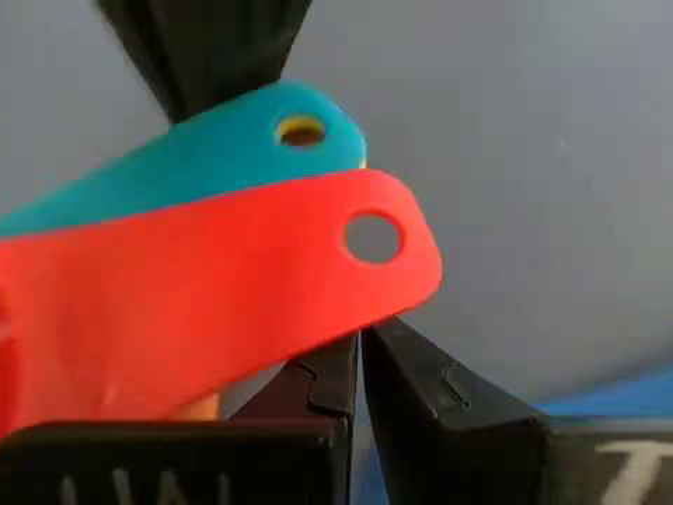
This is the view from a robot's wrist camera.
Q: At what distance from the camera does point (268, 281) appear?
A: about 7.8 centimetres
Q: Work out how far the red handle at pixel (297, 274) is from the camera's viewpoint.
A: about 7.8 centimetres
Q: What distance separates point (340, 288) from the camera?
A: about 7.8 centimetres
